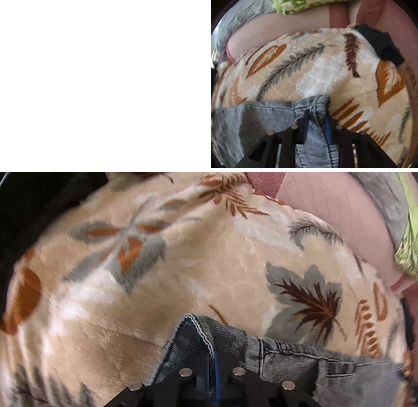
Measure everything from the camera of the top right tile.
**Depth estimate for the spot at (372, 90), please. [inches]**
About 5 in.

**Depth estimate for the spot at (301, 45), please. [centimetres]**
About 21 cm.

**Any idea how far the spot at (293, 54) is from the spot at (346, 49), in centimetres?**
About 14 cm.

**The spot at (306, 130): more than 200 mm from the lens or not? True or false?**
False.

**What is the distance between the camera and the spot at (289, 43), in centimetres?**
About 22 cm.

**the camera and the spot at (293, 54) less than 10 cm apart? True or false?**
False.

